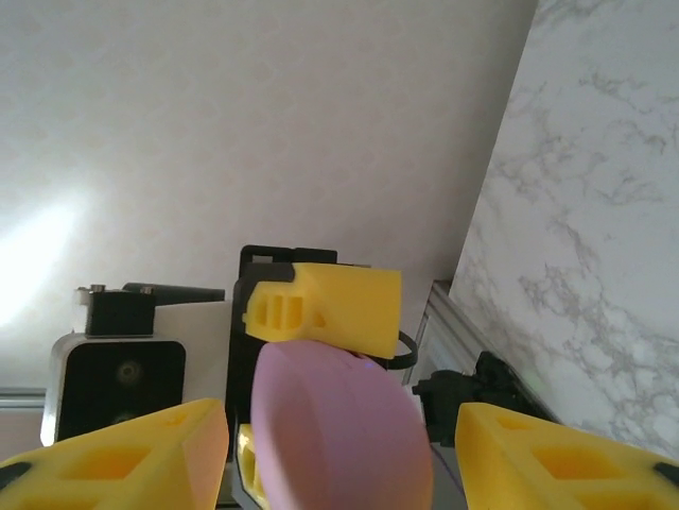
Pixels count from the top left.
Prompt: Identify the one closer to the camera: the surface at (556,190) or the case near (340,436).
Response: the case near (340,436)

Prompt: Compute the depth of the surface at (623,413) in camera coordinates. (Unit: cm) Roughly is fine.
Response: 41 cm

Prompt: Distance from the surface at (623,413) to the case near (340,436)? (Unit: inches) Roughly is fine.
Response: 18 in

